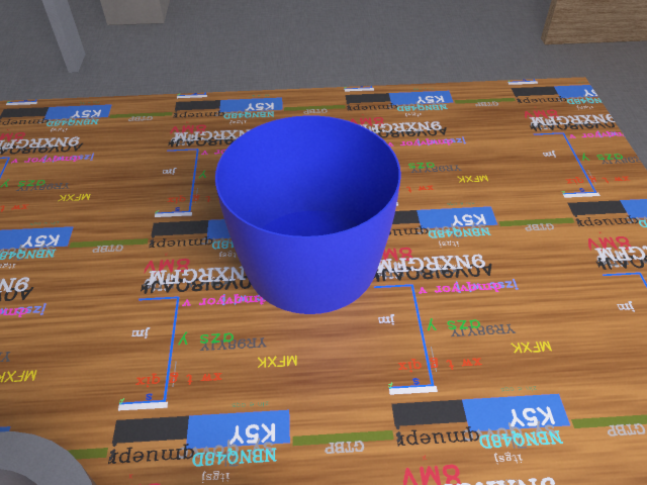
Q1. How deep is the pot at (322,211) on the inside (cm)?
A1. 7

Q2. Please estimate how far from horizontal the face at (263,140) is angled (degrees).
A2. 87

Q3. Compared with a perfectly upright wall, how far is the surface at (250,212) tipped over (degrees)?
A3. 9

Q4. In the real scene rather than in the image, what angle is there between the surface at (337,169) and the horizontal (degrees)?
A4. 83

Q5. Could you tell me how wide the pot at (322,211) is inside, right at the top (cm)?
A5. 10

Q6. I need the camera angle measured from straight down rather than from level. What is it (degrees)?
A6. 42

